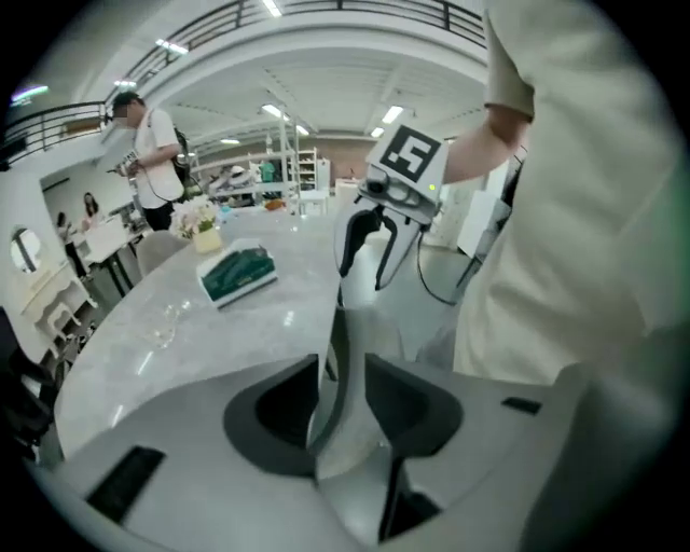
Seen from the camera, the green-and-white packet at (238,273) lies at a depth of 311 millimetres.
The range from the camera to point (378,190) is 195 millimetres.
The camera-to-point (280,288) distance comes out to 373 millimetres.
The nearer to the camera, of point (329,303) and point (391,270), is point (391,270).
